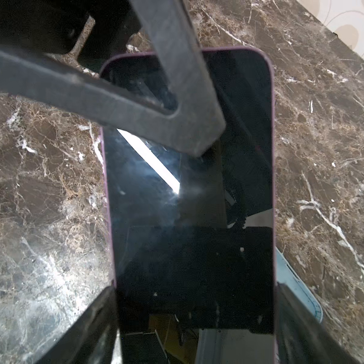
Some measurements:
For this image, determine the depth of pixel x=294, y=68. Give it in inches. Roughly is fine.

about 14 inches

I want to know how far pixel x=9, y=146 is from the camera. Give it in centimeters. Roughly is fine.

about 28 centimeters

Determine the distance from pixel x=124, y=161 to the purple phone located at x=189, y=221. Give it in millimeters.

about 35 millimeters

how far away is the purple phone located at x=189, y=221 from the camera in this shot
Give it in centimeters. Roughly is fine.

about 8 centimeters

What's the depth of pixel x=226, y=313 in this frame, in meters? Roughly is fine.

about 0.09 meters

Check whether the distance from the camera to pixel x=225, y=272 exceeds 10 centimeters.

no

